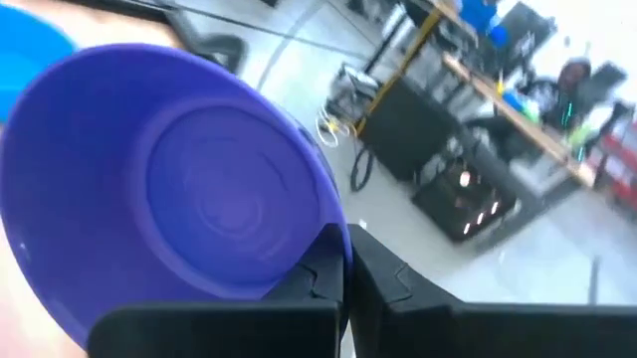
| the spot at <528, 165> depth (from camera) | 2.287 m |
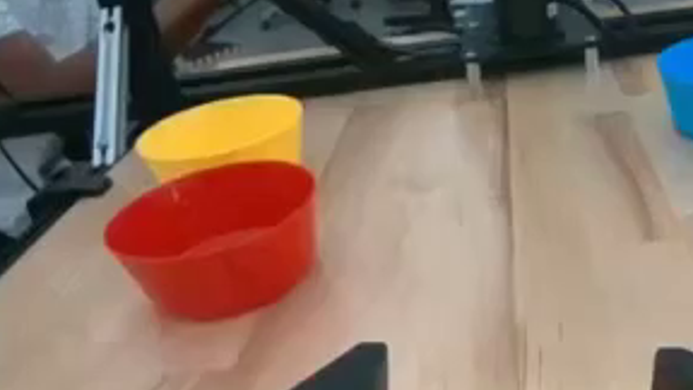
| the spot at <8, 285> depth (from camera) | 0.538 m |
